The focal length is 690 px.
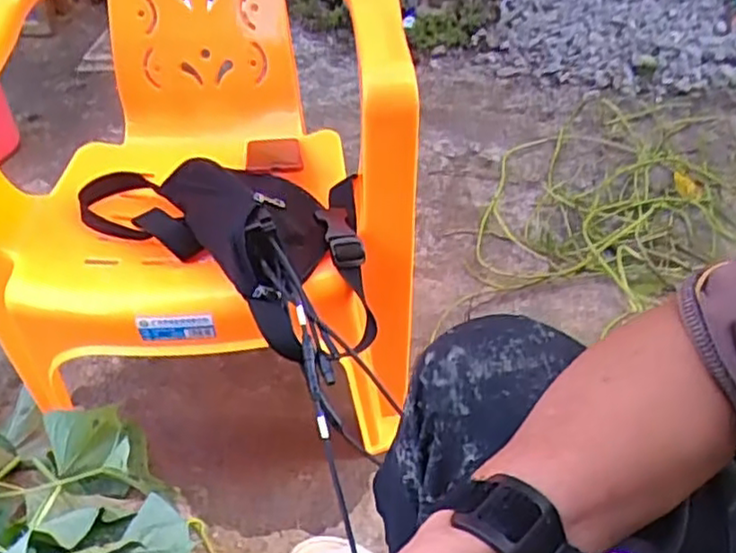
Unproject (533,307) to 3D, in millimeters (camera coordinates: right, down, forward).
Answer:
(270, 50, 1129)

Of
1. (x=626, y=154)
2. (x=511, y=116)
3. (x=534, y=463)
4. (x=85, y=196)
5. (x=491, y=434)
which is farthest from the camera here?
(x=511, y=116)

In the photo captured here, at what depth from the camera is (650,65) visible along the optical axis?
1610mm

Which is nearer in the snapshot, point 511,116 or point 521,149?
point 521,149

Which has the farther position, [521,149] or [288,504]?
[521,149]

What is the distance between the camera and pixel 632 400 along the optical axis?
327 mm

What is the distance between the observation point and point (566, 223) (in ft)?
4.095

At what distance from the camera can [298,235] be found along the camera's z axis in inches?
29.24

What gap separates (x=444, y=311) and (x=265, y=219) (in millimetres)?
488

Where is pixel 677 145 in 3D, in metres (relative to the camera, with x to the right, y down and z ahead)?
(0.632, -0.267, 1.415)

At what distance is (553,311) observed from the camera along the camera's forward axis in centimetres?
113.4

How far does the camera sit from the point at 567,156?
1415 millimetres

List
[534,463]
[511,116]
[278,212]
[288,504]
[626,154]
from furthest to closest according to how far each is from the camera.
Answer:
[511,116]
[626,154]
[288,504]
[278,212]
[534,463]

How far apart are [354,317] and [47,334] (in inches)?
13.30

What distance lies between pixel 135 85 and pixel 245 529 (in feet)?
2.043

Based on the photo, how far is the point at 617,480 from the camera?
30.9 cm

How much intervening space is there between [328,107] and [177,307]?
3.116ft

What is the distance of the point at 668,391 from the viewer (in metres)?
0.333

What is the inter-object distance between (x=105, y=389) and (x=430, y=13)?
48.65 inches

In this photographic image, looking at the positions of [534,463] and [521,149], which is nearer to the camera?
[534,463]

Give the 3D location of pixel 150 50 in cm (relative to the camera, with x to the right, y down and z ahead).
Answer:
(-30.1, -31.2, 95.7)

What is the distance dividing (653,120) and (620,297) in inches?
21.50

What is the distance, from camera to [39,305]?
2.422 ft
